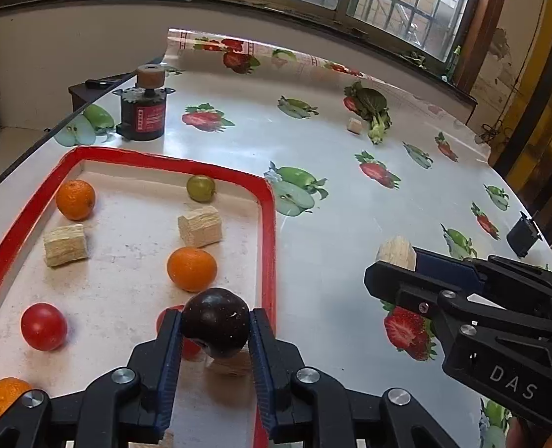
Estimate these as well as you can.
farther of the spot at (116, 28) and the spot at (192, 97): the spot at (116, 28)
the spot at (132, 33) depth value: 110.5 cm
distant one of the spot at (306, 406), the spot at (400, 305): the spot at (400, 305)
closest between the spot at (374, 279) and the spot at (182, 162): the spot at (374, 279)
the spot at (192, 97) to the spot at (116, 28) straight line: 110.8 cm
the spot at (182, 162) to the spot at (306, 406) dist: 25.3 cm
